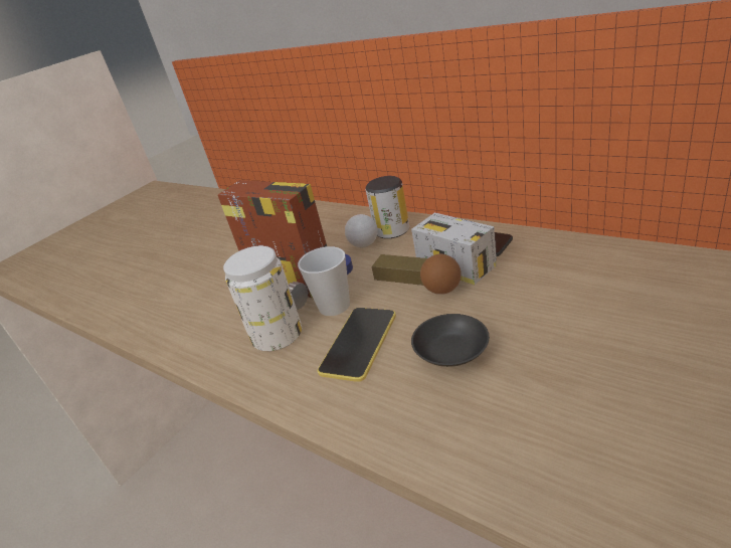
The actual distance between the cup seen at column 327, row 282 and the box seen at column 458, row 244 is close to 22.2 cm.
The cup seen at column 327, row 282 has a depth from the camera of 83.1 cm.
The depth of the ball seen at column 361, row 230 is 100.9 cm.
